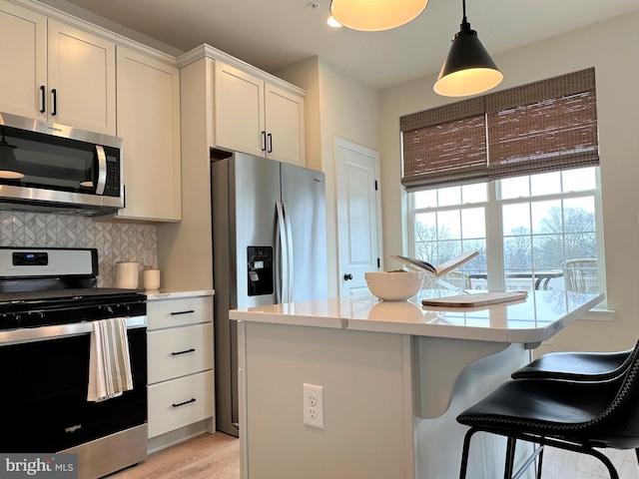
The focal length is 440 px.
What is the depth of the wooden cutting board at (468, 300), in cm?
142.7
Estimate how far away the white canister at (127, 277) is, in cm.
278.5
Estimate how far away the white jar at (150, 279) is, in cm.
291.4
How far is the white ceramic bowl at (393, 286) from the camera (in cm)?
152.7
